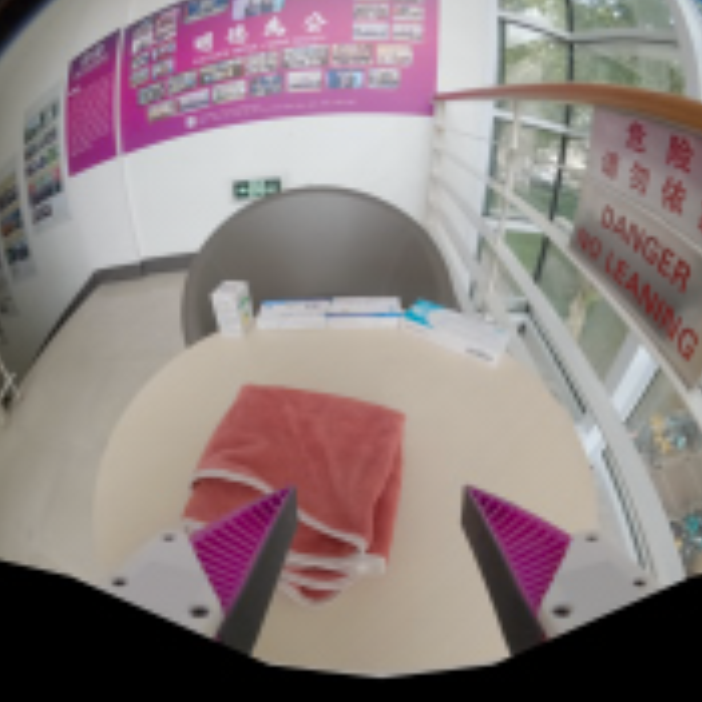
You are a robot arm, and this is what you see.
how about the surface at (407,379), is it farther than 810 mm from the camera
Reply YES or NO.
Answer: NO
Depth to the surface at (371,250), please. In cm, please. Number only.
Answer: 109.3
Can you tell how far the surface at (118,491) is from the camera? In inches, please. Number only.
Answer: 12.3
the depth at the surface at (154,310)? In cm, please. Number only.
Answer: 204.9
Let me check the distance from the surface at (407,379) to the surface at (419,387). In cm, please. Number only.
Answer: 2.1
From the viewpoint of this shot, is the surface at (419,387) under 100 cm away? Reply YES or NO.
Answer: YES
